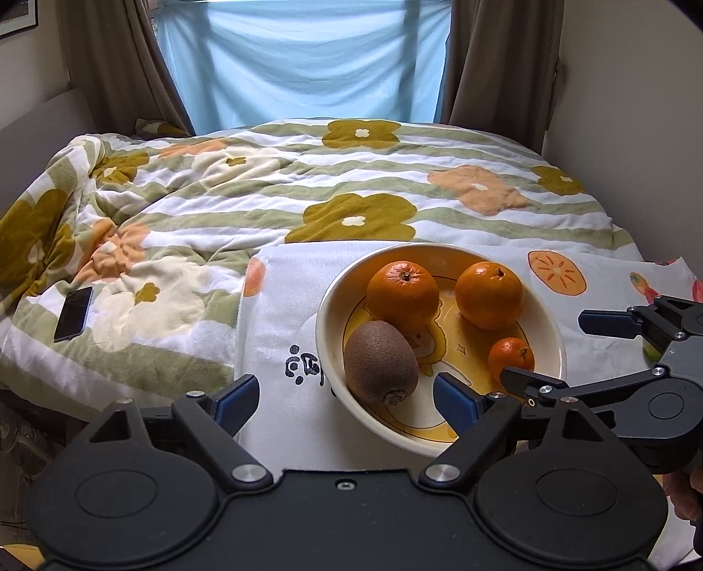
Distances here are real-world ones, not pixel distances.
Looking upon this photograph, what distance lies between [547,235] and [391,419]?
725mm

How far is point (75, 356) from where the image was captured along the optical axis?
1.418 feet

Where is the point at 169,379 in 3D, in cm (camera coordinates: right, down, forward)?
(-26.7, 11.3, 43.8)

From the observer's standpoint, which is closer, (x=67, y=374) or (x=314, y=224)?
(x=67, y=374)

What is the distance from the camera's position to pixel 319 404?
0.23 meters

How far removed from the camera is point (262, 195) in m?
0.78

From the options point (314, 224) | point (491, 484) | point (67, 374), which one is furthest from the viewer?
point (314, 224)

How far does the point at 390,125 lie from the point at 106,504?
124.9 cm

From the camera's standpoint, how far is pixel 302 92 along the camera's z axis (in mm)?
1254

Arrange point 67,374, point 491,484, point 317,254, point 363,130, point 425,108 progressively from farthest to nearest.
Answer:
point 425,108
point 363,130
point 67,374
point 317,254
point 491,484

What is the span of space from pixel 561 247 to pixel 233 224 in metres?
0.77

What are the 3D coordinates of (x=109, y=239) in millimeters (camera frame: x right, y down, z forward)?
(-604, -167, 667)

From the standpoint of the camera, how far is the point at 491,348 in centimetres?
25.5

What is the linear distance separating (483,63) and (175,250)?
1374 mm

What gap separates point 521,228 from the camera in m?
0.72

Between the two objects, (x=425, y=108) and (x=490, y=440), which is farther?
(x=425, y=108)

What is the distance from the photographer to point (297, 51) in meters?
1.11

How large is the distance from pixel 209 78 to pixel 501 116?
1357 mm

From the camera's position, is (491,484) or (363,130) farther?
(363,130)

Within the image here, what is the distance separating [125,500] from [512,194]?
1.00 meters

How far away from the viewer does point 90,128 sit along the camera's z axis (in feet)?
3.14

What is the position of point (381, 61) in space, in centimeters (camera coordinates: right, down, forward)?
(15.9, -109.7, 117.5)

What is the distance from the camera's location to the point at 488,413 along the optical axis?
8.6cm
